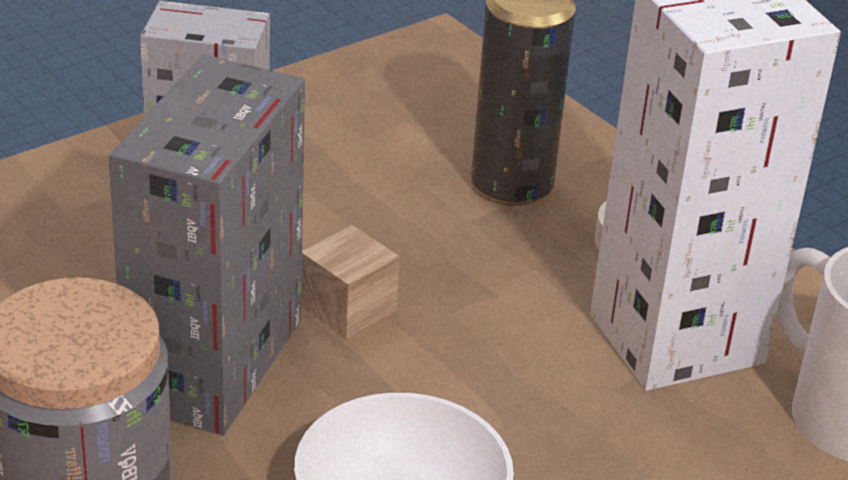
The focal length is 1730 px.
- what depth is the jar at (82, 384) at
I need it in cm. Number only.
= 77.5
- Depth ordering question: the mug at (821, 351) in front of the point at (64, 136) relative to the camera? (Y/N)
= Y
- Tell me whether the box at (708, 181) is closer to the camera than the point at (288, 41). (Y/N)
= Y
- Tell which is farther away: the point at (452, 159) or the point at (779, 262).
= point at (452, 159)
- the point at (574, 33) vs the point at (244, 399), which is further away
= point at (574, 33)
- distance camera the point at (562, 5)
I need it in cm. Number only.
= 101.3
